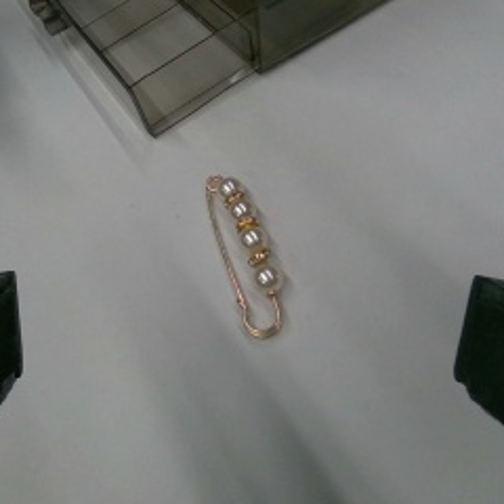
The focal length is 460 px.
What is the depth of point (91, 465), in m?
0.158
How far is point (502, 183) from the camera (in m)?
0.173
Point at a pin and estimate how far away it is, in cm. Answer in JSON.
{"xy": [223, 187], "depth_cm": 19.4}
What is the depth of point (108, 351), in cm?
17.7
